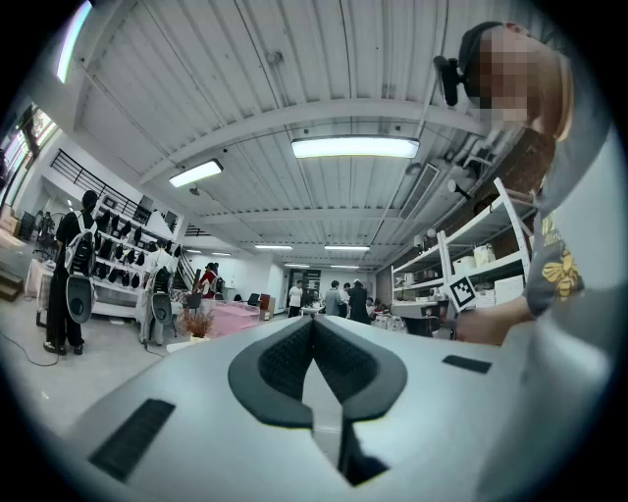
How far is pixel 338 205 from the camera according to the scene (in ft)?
9.26

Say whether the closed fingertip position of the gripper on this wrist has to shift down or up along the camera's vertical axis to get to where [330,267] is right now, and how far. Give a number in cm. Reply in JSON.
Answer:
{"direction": "down", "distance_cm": 64.6}

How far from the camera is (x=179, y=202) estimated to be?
9.719 feet

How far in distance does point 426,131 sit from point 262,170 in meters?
2.25

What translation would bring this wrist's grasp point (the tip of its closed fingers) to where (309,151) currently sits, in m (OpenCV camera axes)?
(-0.038, -1.022, 1.218)

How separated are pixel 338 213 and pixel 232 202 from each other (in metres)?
2.32

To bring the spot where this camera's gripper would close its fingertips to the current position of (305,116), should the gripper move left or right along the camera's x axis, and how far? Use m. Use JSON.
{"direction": "left", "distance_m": 0.074}

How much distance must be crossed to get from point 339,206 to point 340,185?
592mm

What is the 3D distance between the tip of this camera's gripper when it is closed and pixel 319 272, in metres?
5.50

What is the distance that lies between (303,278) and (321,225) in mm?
2671

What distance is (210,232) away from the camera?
4.08 m

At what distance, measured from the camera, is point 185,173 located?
5.195 ft

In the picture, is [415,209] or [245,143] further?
[415,209]

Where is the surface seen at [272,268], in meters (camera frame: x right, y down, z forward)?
(-1.545, 0.771, 5.530)

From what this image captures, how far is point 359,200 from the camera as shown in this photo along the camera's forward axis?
260.6 cm

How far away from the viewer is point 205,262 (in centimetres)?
579.2

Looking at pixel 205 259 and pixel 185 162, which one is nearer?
pixel 185 162

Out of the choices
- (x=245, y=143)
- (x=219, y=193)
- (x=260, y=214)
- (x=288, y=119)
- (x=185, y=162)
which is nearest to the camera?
(x=288, y=119)

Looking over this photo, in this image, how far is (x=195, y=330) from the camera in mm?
672

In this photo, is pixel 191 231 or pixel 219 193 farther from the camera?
pixel 191 231

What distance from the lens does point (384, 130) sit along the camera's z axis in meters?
1.30

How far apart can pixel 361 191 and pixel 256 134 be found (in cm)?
180.6

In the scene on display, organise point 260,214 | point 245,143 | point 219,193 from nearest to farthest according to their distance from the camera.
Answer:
point 245,143 → point 219,193 → point 260,214

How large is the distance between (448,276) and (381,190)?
1.64 metres

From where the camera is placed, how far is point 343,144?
1211 mm

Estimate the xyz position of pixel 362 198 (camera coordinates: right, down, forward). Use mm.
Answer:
(905, -902, 2536)

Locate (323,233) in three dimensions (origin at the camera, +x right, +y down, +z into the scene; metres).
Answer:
(0.304, -0.408, 4.189)
